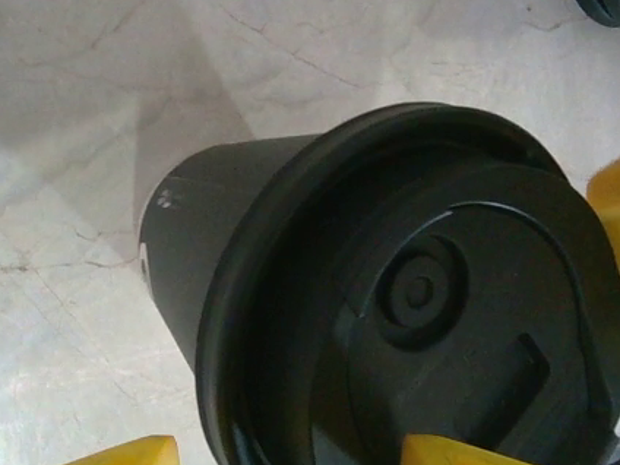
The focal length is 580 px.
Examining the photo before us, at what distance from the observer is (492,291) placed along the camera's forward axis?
10.9 cm

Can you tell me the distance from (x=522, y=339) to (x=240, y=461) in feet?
0.194

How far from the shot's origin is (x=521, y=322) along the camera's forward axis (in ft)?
0.369

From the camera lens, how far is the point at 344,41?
0.701 ft

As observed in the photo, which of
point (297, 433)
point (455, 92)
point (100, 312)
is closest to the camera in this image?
point (297, 433)

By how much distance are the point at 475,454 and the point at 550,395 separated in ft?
0.139

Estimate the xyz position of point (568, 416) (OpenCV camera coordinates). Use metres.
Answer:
(0.053, 0.038, 0.119)

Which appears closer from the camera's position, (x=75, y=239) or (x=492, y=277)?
(x=492, y=277)

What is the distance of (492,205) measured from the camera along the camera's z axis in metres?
0.104

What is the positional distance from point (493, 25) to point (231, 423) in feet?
0.710

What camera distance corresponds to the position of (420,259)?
10.1 centimetres

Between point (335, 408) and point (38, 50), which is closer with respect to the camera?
point (335, 408)

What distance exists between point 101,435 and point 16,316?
0.170 ft

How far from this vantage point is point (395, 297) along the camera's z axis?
0.328ft

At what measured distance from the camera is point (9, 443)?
0.578 feet

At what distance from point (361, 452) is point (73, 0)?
0.147 meters

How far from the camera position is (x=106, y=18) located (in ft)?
0.559

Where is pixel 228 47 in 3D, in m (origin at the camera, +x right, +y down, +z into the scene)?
(-0.027, -0.061, 0.191)

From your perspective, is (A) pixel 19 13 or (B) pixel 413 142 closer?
(B) pixel 413 142

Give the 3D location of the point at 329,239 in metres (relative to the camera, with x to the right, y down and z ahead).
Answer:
(0.003, 0.001, 0.099)

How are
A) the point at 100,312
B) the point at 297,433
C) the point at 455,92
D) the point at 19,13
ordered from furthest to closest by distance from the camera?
the point at 455,92
the point at 100,312
the point at 19,13
the point at 297,433

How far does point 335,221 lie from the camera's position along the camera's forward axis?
10.1cm

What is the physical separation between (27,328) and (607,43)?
0.289 metres
